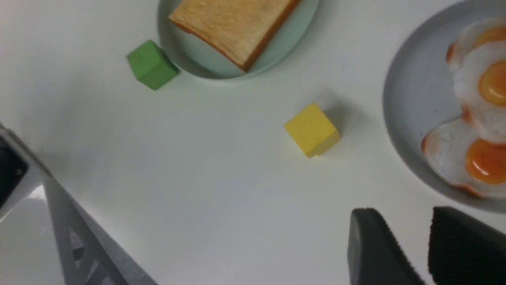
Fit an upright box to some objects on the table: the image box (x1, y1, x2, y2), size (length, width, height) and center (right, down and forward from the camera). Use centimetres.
1. yellow cube: [284, 103, 340, 158], [3.8, 3.4, 3.6], [5.6, -0.7, 32.5] cm
2. green cube: [126, 40, 179, 90], [3.8, 3.6, 3.5], [-10.7, -8.4, 40.3] cm

